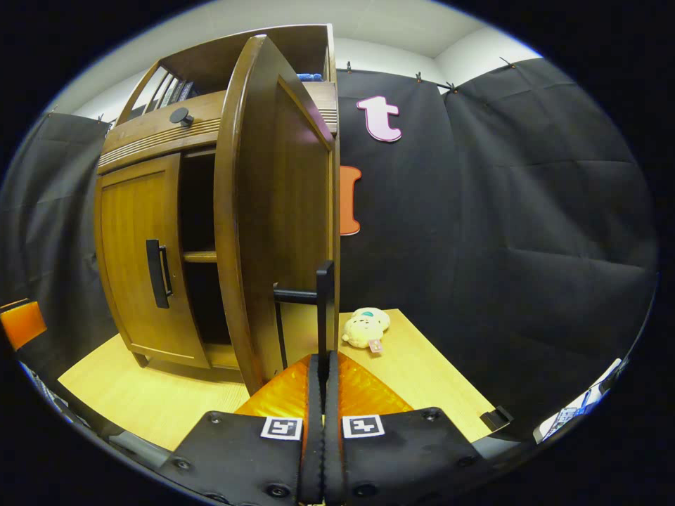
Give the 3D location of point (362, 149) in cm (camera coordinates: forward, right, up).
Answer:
(90.3, 12.0, 52.9)

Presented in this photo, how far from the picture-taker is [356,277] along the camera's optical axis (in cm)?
103.7

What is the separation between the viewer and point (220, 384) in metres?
0.45

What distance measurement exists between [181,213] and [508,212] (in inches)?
41.39

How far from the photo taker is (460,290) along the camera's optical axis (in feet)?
3.11

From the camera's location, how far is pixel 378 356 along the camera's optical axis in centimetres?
64.9

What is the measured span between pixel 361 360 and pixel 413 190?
0.83m

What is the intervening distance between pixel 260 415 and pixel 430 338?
4.072 ft

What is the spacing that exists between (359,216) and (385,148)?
1.262 feet

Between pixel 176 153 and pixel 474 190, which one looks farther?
pixel 474 190

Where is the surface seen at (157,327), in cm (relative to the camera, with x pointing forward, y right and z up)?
(36.1, -40.8, -19.3)

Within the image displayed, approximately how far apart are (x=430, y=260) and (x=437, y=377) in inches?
25.47

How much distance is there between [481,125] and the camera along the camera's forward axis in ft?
2.35

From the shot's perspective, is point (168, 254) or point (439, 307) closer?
point (168, 254)

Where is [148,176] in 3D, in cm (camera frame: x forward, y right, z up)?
(30.1, -37.2, 18.1)

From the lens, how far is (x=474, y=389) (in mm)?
389

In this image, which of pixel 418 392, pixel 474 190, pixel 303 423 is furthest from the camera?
pixel 474 190

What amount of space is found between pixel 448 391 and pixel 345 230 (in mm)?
813

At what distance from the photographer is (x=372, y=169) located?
0.93m

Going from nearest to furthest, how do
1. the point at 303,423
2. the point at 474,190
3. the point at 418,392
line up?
1. the point at 303,423
2. the point at 418,392
3. the point at 474,190

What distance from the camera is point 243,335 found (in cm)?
12.3

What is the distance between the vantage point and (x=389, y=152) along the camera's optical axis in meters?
0.91

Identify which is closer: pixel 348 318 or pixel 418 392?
pixel 418 392
